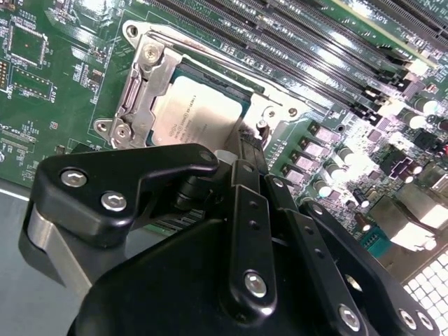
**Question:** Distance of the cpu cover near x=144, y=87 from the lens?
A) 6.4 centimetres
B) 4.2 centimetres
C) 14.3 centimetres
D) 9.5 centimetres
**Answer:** C

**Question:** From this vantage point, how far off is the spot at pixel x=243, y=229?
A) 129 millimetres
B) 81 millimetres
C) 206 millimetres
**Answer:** B

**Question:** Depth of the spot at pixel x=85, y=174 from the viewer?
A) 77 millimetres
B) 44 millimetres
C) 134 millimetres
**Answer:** A

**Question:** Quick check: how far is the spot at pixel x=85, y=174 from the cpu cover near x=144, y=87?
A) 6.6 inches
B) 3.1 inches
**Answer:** B

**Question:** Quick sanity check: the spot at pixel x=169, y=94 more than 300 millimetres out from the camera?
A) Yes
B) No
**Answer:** B

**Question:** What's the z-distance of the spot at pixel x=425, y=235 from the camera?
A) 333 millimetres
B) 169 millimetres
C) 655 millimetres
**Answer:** B

